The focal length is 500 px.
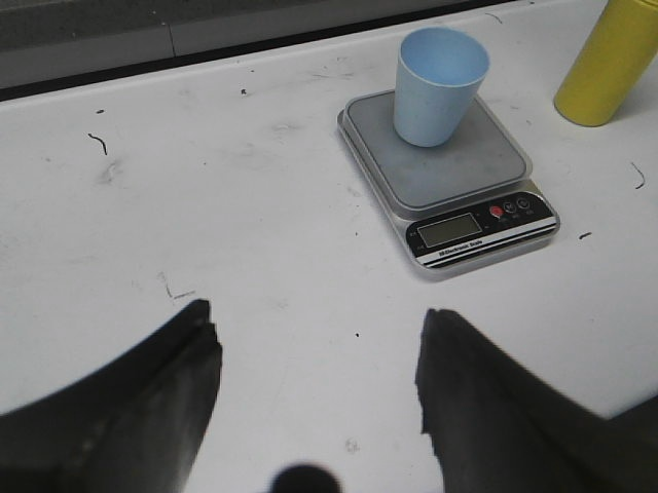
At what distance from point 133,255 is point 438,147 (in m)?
0.288

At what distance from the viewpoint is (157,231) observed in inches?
17.40

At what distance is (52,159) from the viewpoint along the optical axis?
18.86 inches

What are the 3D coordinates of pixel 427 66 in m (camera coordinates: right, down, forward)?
(0.086, -0.140, 0.450)

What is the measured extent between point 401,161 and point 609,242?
20.7cm

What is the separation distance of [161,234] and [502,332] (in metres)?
0.298

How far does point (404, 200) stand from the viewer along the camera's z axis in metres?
0.433

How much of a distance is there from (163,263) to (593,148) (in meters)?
0.448

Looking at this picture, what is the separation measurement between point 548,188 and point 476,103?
0.111 meters

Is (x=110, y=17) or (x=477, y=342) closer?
(x=477, y=342)

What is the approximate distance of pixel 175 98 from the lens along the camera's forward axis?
0.538 meters

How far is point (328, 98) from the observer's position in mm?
556

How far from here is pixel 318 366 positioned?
0.384 metres

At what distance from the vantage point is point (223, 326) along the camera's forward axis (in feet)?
1.302

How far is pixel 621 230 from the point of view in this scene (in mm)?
479

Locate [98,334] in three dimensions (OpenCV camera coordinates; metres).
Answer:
(-0.176, 0.084, 0.386)

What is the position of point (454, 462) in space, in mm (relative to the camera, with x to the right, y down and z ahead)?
(24, 46, 98)

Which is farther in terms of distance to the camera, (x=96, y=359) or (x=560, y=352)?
(x=560, y=352)

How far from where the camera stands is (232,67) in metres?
0.573

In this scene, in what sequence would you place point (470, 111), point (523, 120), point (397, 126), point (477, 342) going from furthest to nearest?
point (523, 120)
point (470, 111)
point (397, 126)
point (477, 342)

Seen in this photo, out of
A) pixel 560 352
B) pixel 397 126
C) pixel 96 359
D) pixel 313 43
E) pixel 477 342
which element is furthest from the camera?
pixel 313 43

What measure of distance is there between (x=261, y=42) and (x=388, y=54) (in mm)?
151

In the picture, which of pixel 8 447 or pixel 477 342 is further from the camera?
pixel 477 342
